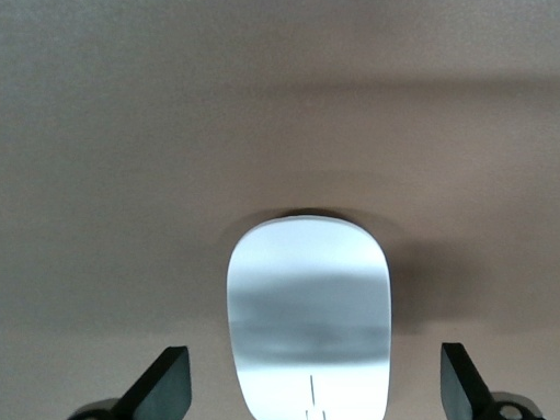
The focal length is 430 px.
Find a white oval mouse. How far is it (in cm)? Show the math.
Location: (308, 283)
Endpoints: (229, 324), (390, 324)
Size in pixels = 390 − 229 = 161 px
Real size ≈ 6.0 cm
Depth = focal length × real size ÷ size in pixels = 430 × 6.0 ÷ 161 = 16.0 cm
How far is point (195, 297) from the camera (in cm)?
17.1
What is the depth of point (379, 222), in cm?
15.2
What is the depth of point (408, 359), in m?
0.184
